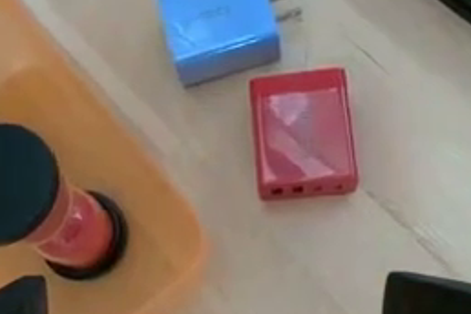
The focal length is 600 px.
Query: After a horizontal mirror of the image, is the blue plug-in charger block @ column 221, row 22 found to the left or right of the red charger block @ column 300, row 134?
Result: Right
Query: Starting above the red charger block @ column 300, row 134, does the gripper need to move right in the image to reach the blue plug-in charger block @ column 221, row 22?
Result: No
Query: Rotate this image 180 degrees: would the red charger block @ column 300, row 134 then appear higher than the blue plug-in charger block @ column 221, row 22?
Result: Yes
